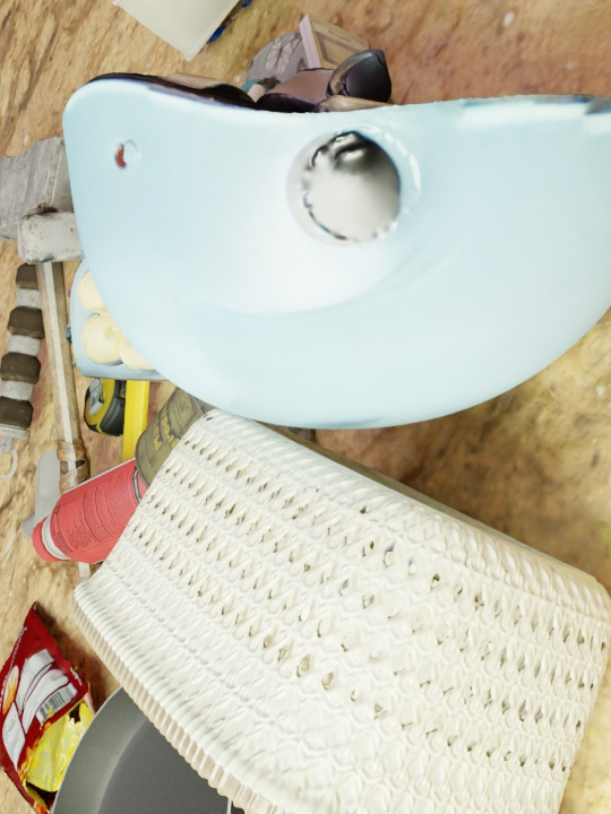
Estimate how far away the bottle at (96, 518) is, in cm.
75.3
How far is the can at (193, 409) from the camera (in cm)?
65.6
